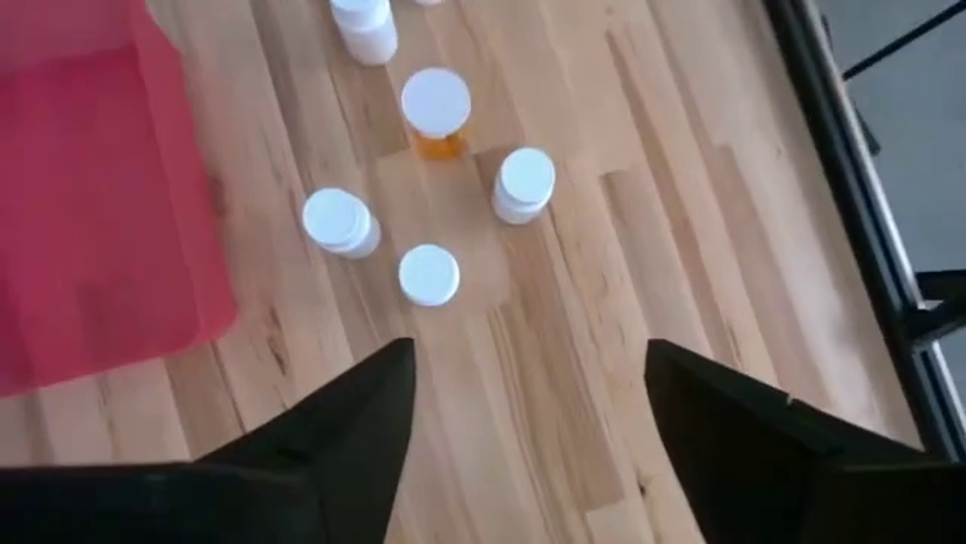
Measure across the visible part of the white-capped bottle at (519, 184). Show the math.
Real size ≈ 3.6 cm
Edges: (497, 178), (551, 194)
Size in the image = √((551 − 497)² + (194 − 178)²) = 56 px
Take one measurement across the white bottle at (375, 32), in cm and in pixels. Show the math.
Real size ≈ 4.0 cm
Edges: (340, 32), (396, 32)
Size in the image = 396 − 340 = 56 px
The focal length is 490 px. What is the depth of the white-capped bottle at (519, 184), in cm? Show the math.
Depth = focal length × real size / size in the image = 490 × 3.6 / 56 = 31.5 cm
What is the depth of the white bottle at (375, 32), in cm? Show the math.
Depth = focal length × real size / size in the image = 490 × 4.0 / 56 = 35.0 cm
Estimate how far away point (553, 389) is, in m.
0.375
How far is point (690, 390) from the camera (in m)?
0.086
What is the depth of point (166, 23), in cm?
37.7
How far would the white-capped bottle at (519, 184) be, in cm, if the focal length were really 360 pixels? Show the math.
Depth = focal length × real size / size in the image = 360 × 3.6 / 56 = 23.1 cm
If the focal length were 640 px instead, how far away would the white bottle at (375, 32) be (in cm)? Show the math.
Depth = focal length × real size / size in the image = 640 × 4.0 / 56 = 45.7 cm
